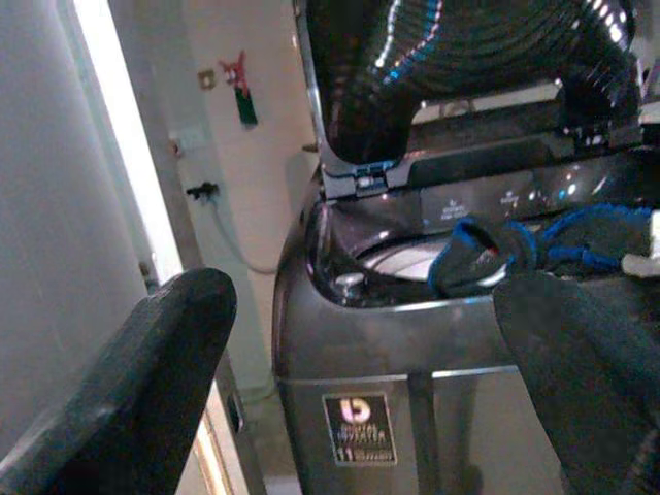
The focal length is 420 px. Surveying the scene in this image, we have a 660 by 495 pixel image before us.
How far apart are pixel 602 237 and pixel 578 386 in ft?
0.884

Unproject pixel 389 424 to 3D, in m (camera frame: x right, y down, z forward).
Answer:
(0.039, 0.129, 0.308)

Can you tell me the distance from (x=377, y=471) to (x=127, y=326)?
0.992 feet

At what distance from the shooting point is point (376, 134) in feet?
1.955

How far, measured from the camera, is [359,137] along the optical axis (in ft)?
1.975

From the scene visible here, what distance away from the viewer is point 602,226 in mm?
300

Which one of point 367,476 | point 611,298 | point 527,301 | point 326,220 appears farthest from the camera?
point 326,220

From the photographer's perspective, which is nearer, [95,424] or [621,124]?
[95,424]

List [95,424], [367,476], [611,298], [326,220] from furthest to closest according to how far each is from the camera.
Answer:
[326,220]
[367,476]
[611,298]
[95,424]

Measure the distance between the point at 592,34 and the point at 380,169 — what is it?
332 mm

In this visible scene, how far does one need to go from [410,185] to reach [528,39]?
247mm

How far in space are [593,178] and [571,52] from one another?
0.183m

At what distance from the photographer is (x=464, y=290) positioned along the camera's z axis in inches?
11.35

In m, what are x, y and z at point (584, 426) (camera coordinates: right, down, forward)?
(0.042, 0.030, 0.070)

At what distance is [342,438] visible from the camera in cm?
31.9

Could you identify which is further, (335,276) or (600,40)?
(600,40)

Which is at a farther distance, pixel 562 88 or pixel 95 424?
pixel 562 88

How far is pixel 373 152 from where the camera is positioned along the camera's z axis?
61.0 centimetres

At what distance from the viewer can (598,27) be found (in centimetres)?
54.3

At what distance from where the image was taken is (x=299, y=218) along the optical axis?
0.466 m

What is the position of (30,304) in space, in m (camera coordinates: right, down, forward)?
(-0.133, 0.023, 0.175)

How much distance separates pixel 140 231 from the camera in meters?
0.258

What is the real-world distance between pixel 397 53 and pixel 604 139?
0.326m
